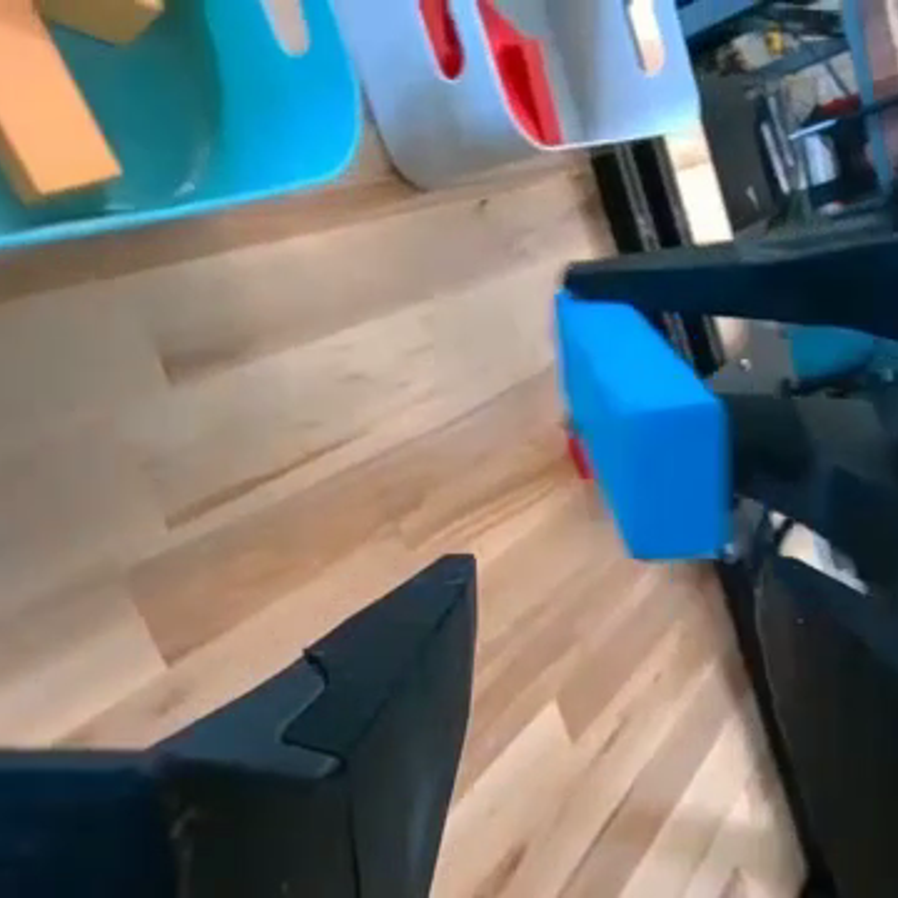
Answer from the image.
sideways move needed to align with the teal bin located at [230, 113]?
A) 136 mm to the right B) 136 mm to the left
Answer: B)
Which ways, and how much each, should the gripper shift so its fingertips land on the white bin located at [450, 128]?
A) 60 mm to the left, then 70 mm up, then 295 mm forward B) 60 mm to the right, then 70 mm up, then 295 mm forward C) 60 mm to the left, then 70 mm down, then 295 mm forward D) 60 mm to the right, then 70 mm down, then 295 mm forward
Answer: A)
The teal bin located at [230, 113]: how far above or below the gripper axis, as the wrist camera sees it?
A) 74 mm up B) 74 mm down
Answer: A)
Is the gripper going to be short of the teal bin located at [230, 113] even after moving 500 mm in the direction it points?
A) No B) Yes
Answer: A)
